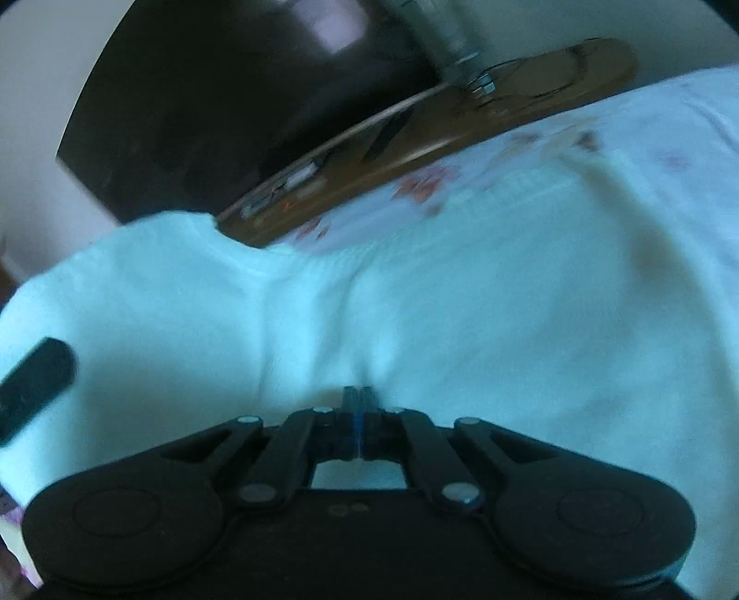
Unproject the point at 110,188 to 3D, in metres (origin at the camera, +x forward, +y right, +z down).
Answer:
(0.908, -0.878, -0.449)

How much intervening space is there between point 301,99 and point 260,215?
34.0 centimetres

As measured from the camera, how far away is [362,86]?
24.73 inches

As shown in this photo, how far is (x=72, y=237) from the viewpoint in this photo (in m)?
1.539

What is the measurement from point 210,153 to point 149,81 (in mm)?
295

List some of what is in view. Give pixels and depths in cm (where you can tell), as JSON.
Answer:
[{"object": "pink-white floral bedsheet", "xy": [647, 139]}, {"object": "brown wooden board", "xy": [416, 139], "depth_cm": 59.1}, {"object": "dark cabinet", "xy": [208, 93], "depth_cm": 65.7}]

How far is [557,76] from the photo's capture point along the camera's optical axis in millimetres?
464

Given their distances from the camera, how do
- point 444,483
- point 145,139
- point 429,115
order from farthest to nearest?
point 145,139, point 429,115, point 444,483

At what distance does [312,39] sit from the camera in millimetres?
546

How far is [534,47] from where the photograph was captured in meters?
0.610

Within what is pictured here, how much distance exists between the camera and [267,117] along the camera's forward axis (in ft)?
2.330

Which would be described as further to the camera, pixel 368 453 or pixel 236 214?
pixel 236 214

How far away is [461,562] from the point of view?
1.58 inches

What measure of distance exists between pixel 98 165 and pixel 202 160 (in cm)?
46.3

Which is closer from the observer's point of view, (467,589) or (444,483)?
(467,589)

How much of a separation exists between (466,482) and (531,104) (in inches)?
24.28

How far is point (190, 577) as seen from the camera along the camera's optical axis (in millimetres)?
34

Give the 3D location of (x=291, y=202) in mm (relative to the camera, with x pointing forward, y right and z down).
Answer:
(790, -169, -274)
